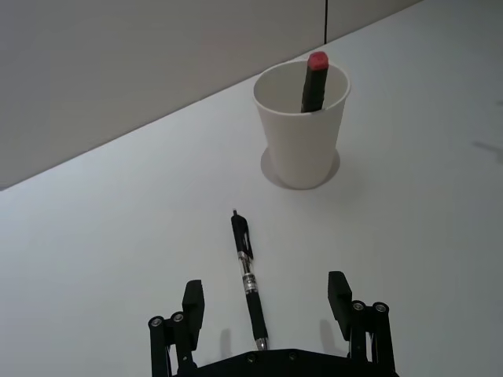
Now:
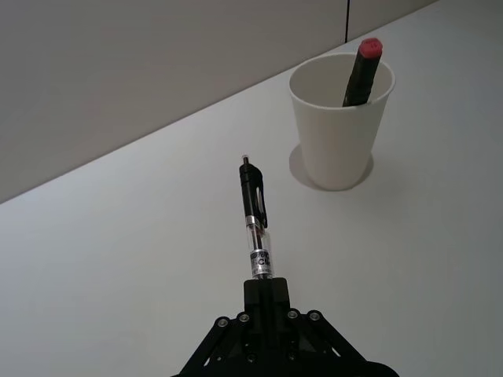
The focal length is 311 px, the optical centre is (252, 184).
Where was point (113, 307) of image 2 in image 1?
[91, 298]
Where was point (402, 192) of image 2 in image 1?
[365, 191]
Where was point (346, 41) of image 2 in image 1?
[325, 42]
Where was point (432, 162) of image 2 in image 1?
[396, 162]
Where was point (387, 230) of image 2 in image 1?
[348, 227]
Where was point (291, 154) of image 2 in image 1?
[264, 154]
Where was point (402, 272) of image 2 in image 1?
[358, 266]
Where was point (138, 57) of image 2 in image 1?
[119, 61]
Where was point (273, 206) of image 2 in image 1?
[244, 204]
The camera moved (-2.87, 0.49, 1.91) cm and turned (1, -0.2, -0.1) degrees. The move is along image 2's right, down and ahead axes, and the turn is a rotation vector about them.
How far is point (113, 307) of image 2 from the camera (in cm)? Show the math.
In image 1: (91, 298)
Lens distortion: small
With the camera's turn undone = (91, 298) rotated by (-1, 0.2, 0.1) degrees = (91, 304)
Disparity in x = 91 - 113 = -22 px
Pixels from centre = 91 - 252 = -161 px
Depth = (focal length * move right - pixels from centre * move ahead) / disparity = (311 * (-2.87) - (-161) * 1.91) / (-22) = (-892.57 - (-307.51)) / (-22) = -585.06 / (-22) = 26.6 cm
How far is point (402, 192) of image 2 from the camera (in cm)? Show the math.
In image 1: (365, 191)
Lens distortion: small
With the camera's turn undone = (365, 191) rotated by (-1, 0.2, 0.1) degrees = (366, 197)
Disparity in x = 366 - 402 = -36 px
Pixels from centre = 366 - 252 = 114 px
Depth = (focal length * move right - pixels from centre * move ahead) / disparity = (311 * (-2.87) - 114 * 1.91) / (-36) = (-892.57 - 217.74) / (-36) = -1110.31 / (-36) = 30.8 cm
